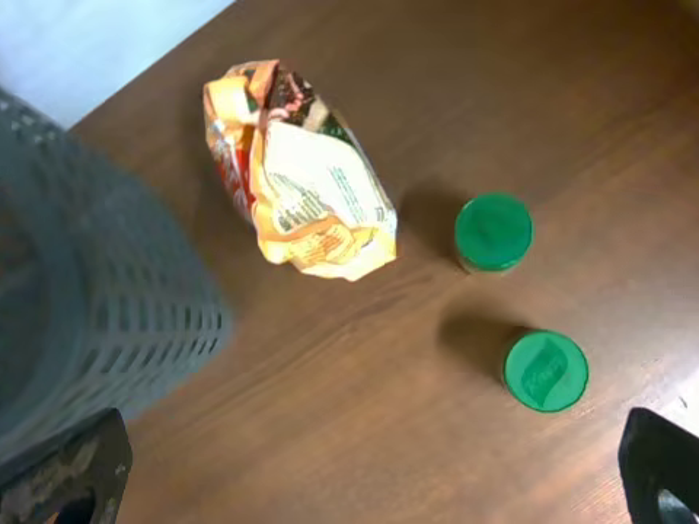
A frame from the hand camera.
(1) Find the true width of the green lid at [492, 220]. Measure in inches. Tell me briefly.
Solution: 2.5 inches
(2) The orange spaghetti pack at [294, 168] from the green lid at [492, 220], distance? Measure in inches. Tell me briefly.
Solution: I get 6.9 inches.
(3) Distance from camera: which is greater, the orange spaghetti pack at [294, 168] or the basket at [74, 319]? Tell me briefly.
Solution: The orange spaghetti pack.
